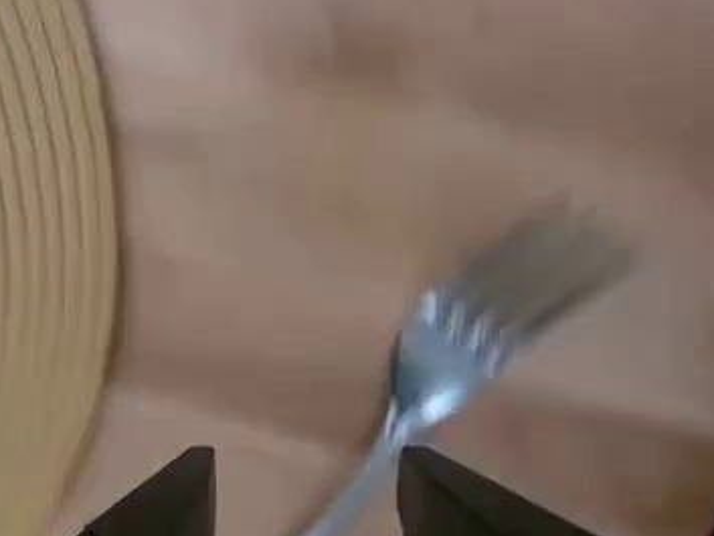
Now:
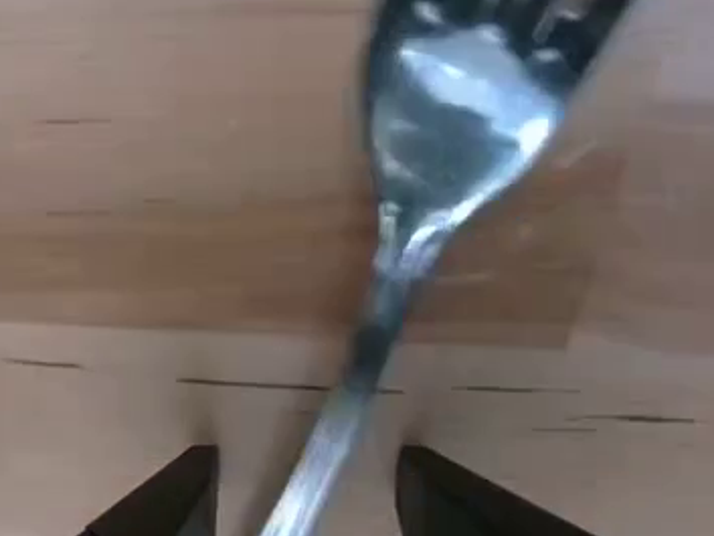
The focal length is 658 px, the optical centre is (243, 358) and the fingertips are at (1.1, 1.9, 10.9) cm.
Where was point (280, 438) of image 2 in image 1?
[308, 503]
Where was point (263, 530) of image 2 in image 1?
out of view
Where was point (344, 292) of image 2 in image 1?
[365, 433]
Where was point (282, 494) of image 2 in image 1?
[301, 535]
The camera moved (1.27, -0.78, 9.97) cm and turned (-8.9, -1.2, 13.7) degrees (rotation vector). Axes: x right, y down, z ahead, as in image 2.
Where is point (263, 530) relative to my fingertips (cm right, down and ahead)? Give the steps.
Match in image 1: out of view, so can't triangulate
Depth by eye ~ 11.3 cm
Right of the camera = (x - centre x) * depth / focal length = (263 - 243) * 11.3 / 658 = 0.3 cm
Down from the camera = (y - centre y) * depth / focal length = (530 - 358) * 11.3 / 658 = 3.0 cm
From the fingertips = (right, down, depth) - fingertips = (0.3, 3.0, 11.3) - (1.1, 1.9, 10.9) = (-0.8, 1.1, 0.4) cm
Between the fingers? maybe
